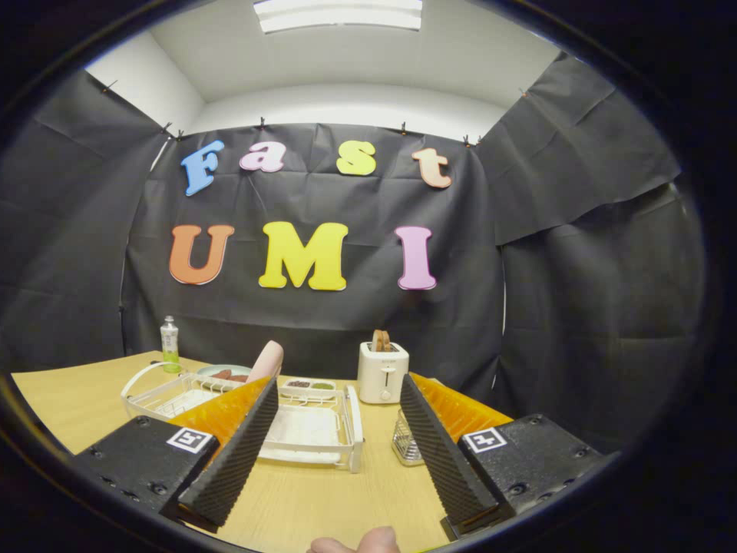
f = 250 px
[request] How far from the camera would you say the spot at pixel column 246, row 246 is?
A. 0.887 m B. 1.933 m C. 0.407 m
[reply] A
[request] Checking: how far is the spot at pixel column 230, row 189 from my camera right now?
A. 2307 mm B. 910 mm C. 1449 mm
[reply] B
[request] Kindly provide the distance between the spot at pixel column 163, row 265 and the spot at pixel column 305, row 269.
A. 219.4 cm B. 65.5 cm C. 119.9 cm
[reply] B
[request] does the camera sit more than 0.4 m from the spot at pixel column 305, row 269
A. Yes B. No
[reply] A
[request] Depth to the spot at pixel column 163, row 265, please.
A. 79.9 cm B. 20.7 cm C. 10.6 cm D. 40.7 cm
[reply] A
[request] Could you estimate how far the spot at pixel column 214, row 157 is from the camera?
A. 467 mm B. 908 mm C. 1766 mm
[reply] B
